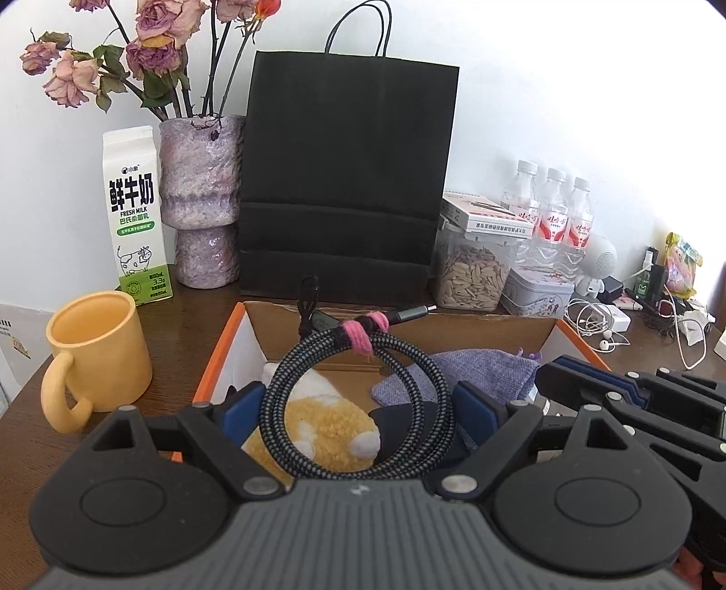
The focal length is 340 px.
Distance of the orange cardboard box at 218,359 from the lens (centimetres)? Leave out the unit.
21.4
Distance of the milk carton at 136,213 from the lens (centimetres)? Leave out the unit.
33.9
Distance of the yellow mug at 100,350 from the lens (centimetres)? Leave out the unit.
20.7
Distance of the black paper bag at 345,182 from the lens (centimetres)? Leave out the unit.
39.4
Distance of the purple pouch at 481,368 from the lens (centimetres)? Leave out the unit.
24.6
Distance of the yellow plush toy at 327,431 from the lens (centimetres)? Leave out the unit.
18.5
